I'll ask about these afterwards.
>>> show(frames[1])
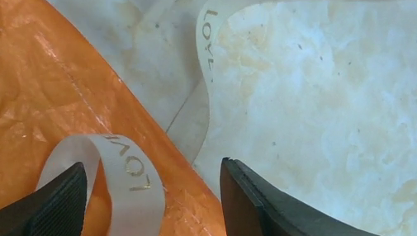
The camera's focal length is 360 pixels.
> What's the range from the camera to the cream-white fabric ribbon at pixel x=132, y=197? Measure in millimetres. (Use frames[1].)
142 millimeters
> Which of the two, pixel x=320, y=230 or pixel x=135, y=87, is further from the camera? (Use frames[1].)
Pixel x=135, y=87
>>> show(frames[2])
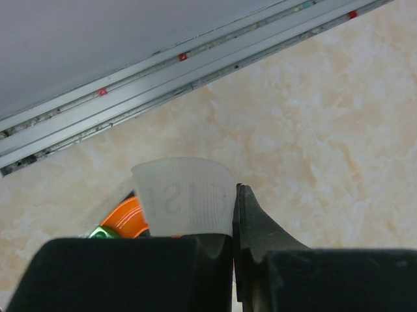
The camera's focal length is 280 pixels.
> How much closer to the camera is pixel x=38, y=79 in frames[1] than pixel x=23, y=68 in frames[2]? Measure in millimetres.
88 millimeters
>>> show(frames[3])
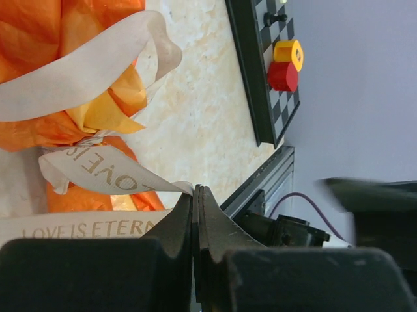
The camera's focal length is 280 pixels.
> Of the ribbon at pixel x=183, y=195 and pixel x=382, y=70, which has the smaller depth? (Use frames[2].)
The ribbon at pixel x=183, y=195
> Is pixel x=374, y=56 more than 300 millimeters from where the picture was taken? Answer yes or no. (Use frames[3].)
Yes
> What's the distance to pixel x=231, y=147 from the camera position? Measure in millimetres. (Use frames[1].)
224 millimeters
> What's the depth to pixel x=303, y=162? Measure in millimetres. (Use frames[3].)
790 millimeters
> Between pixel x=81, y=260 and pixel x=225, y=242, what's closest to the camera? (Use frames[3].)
Pixel x=81, y=260
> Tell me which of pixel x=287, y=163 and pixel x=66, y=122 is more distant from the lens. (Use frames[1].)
Pixel x=287, y=163
